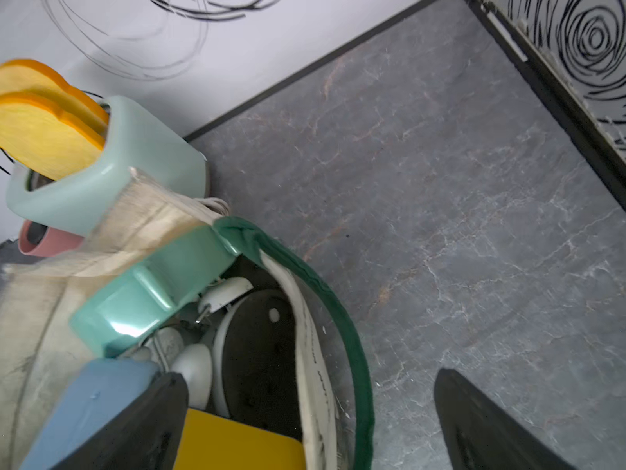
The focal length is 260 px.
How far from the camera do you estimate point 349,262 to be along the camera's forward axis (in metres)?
0.347

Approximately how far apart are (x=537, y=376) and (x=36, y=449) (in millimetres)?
383

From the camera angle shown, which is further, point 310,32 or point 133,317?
point 310,32

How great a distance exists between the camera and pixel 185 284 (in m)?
0.178

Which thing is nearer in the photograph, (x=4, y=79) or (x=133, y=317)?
(x=133, y=317)

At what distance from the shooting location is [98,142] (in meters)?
0.307

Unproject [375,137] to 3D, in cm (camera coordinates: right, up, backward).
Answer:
(9.1, 13.2, -38.2)

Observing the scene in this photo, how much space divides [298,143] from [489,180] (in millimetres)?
270

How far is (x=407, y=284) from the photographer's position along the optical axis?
317 millimetres

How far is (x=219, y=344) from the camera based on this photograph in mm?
186

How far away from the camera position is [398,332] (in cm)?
30.7

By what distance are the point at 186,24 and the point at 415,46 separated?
13.62 inches

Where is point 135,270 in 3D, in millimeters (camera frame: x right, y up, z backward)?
(-110, -20, -162)

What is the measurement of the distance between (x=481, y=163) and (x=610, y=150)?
0.513 ft

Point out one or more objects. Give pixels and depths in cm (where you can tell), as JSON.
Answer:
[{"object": "white clock", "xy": [195, 372], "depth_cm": 17.1}, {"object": "toaster", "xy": [137, 162]}, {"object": "canvas bag", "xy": [24, 310], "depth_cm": 18.9}, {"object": "mint clock", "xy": [146, 296], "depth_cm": 16.4}]

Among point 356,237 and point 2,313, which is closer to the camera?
point 2,313

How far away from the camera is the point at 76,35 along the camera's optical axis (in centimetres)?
36.6

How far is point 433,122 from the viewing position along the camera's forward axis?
36.0 cm
